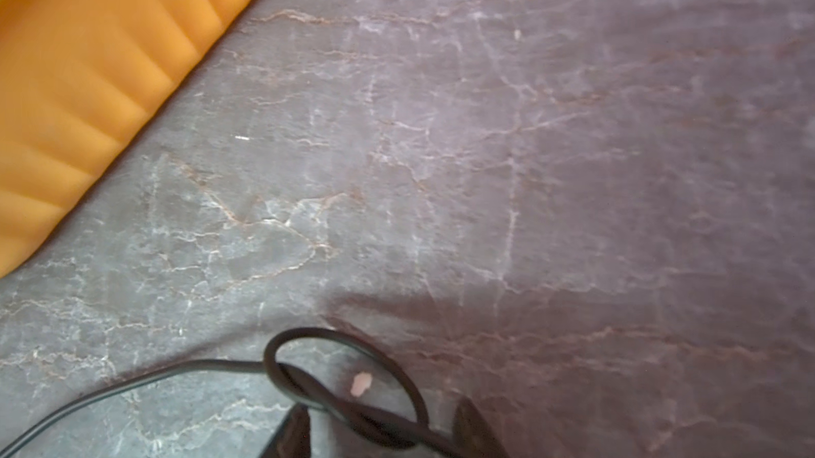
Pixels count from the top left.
* **offset to the yellow tray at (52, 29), gripper frame:** Left: 9.2 cm; up: 9.0 cm; forward: 5.2 cm
